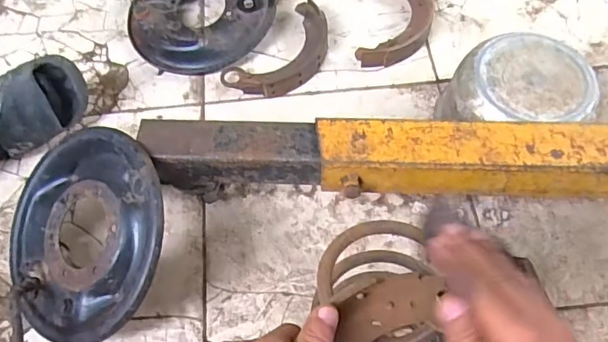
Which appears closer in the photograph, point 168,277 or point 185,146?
point 185,146

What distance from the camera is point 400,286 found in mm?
391

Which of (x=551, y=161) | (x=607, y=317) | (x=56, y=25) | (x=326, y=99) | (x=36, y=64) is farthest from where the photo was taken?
(x=56, y=25)

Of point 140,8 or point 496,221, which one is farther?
point 140,8

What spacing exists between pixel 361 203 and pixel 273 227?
0.137 m

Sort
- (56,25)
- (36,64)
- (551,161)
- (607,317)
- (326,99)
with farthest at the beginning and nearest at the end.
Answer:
(56,25) > (326,99) > (36,64) > (607,317) > (551,161)

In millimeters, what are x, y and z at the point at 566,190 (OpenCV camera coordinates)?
(334, 25, 658)

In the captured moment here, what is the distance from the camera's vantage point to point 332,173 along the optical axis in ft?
2.088

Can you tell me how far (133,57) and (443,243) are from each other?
2.429ft

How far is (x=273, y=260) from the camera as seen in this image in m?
0.736

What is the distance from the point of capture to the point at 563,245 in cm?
74.8

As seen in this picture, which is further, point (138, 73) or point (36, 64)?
point (138, 73)

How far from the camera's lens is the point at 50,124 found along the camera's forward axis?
0.807 m

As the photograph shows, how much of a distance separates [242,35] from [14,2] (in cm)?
46.0

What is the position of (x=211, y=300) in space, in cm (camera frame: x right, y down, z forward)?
(-12.8, 17.9, 71.4)

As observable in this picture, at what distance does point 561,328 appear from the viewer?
30.9 cm

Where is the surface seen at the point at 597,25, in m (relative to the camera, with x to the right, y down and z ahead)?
(0.525, -0.260, 0.934)

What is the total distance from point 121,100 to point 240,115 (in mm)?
211

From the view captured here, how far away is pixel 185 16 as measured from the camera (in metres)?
0.957

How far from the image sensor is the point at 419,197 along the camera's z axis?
0.795 meters

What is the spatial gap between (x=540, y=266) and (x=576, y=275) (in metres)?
0.050

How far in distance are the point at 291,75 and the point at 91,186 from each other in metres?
0.368

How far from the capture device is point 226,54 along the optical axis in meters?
0.896
